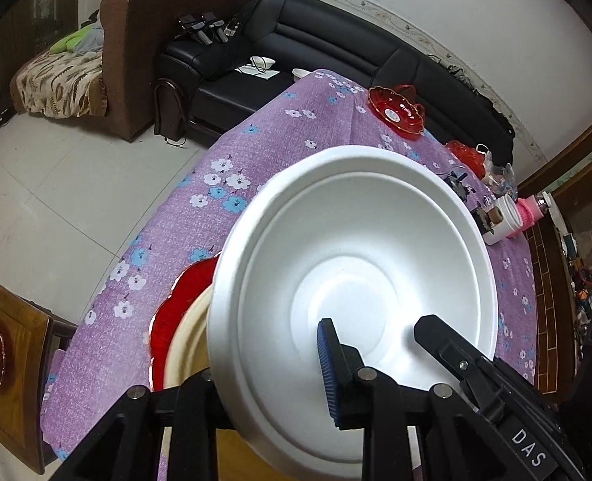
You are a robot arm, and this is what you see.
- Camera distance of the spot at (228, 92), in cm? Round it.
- 94 centimetres, roughly.
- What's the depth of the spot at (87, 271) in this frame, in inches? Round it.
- Its depth is about 31 inches.
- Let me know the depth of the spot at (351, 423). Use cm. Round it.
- I'd say 6 centimetres.
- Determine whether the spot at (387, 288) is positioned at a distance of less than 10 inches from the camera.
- Yep
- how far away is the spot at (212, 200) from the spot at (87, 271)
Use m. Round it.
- Close to 0.97 metres.
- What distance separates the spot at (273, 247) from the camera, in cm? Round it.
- Depth: 10 centimetres.
